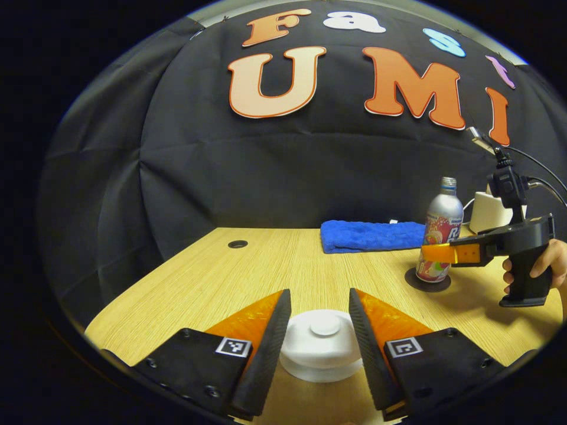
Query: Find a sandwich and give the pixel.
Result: I can't tell, because I don't see any sandwich.
Query: Where in the image do you see a wooden table, and how far from the camera (in m)?
Result: (x=269, y=271), 0.357 meters
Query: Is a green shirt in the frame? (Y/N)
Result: N.
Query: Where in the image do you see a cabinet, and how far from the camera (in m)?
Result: I can't spot any cabinet.
Query: From the camera, how far is the folded blue cloth?
Result: 0.431 meters.
